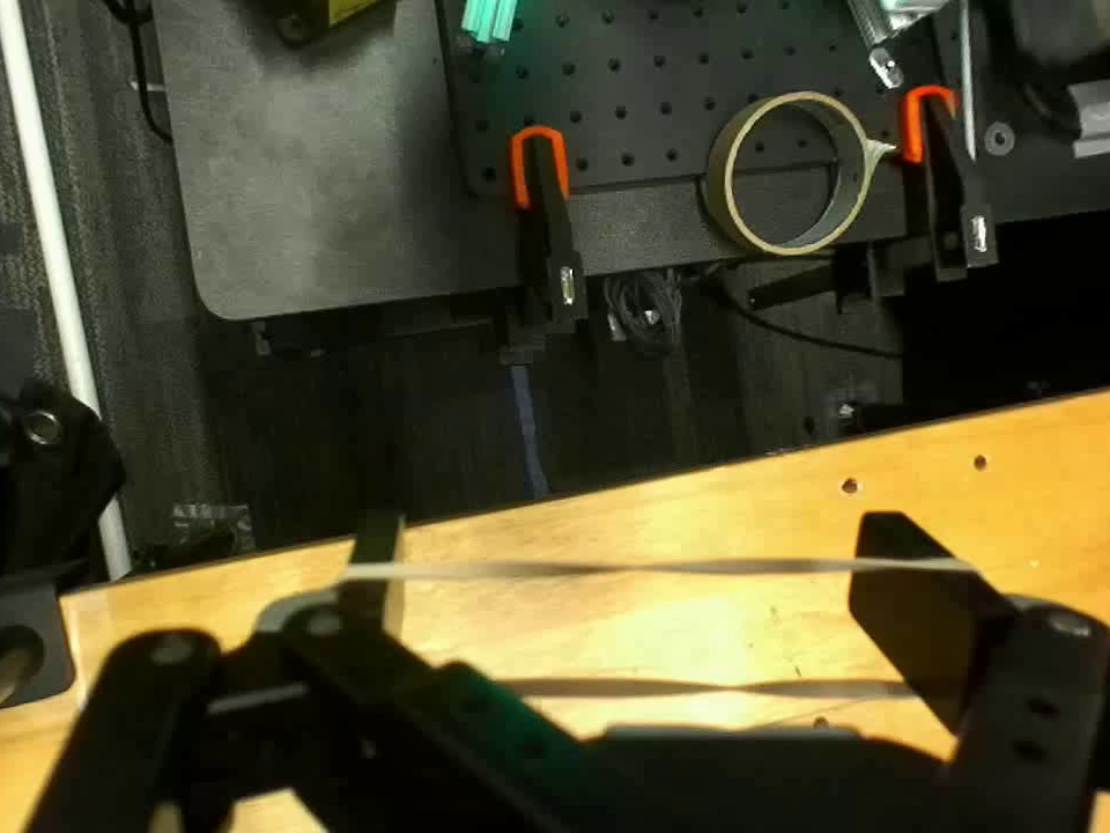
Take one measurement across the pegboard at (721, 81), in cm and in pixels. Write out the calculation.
Actual span ≈ 26.0 cm
Edge pixels: (451, 102), (872, 70)
Span in pixels = √((872 - 451)² + (102 - 70)²) = 422 px
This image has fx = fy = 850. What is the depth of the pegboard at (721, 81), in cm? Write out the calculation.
Depth = focal length × actual span / span in pixels = 850 × 26.0 / 422 = 52.4 cm
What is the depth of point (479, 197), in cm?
49.4
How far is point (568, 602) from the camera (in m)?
0.45
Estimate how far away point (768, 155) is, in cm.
51.1
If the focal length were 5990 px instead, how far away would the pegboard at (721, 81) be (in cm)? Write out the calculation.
Depth = focal length × actual span / span in pixels = 5990 × 26.0 / 422 = 369.1 cm
